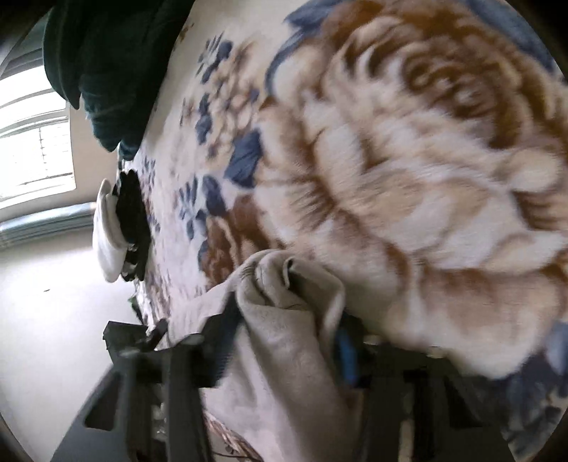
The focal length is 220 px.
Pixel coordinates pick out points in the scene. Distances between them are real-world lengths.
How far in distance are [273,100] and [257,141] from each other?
0.032 m

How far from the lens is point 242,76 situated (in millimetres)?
142

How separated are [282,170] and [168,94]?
1.092 ft

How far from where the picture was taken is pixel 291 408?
85mm

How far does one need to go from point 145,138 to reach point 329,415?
1.999ft

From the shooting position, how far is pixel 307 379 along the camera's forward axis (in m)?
0.089

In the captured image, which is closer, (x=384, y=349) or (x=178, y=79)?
(x=384, y=349)

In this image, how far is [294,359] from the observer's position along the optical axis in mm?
94

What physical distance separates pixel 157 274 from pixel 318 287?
458mm

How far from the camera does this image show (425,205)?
7.5 cm

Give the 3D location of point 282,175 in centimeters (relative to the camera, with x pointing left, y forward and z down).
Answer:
(-0.1, 13.1, -4.2)

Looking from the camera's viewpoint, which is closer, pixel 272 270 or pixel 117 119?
pixel 272 270

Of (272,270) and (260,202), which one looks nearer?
(272,270)

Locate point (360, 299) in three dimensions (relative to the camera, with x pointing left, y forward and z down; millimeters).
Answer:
(-41, 104, 29)

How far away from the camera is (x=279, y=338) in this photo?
0.321 feet

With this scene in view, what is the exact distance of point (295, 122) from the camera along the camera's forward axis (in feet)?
0.383

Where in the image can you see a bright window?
[36,139]

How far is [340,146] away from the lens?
0.100 metres
